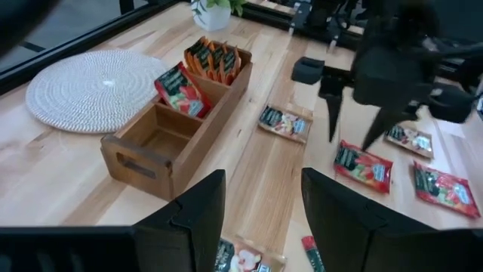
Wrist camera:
**Question:** In a per-half count of items, which half's total, left or right, does the red tea sachet at [358, 165] not add to?
A) left
B) right
**Answer:** A)

**Question:** Would a gripper starting at the left edge of the image have more or less risk of hitting the wooden tray at [160, 131] than one at the right edge?
A) less
B) more
**Answer:** B)

**Question:** If the robot grabbed at the view's centre and missed the red tea sachet at [358, 165], on which side of the red tea sachet at [358, 165] did that attempt land, right or left?
A) left
B) right
**Answer:** A)

**Question:** Drag the wooden tray at [160, 131] horizontally toward the nearest side edge of the frame. Which of its sides is at the back, right or left?
A) left
B) right
**Answer:** B)

